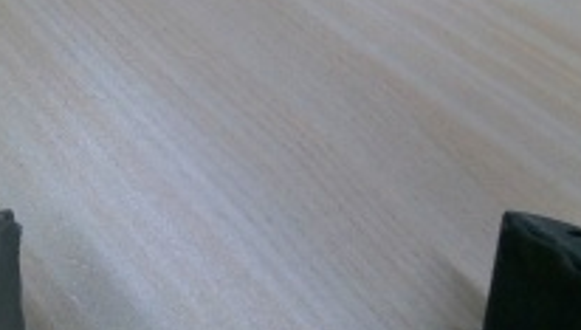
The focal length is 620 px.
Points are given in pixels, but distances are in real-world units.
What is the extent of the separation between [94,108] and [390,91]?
2.44 inches

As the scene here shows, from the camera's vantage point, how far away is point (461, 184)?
0.124 metres

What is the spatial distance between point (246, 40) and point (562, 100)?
6.7 centimetres

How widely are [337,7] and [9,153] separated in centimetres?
8.0

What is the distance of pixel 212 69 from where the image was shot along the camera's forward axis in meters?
0.132

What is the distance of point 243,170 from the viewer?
0.119m

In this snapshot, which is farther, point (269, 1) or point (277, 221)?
point (269, 1)

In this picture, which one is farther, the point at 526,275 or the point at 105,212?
the point at 105,212

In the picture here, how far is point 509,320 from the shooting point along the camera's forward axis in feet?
0.288

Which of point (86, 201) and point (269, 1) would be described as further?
point (269, 1)

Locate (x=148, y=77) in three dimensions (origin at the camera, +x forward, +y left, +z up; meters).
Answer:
(0.129, 0.030, 0.019)

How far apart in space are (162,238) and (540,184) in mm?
73

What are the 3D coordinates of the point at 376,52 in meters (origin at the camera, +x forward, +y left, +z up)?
(0.140, -0.018, 0.024)

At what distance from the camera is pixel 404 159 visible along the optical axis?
0.411 ft

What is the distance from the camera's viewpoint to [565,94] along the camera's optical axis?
139 millimetres

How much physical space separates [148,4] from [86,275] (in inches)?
2.67

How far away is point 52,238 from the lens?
0.349 feet

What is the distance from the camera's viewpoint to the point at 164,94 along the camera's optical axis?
0.127m

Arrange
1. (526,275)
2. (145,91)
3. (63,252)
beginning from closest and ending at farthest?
(526,275)
(63,252)
(145,91)

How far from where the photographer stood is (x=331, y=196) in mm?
119

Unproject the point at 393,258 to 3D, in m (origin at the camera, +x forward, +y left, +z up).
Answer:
(0.113, -0.018, -0.017)

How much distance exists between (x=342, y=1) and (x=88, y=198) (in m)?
0.075

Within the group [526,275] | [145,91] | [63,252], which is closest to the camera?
[526,275]
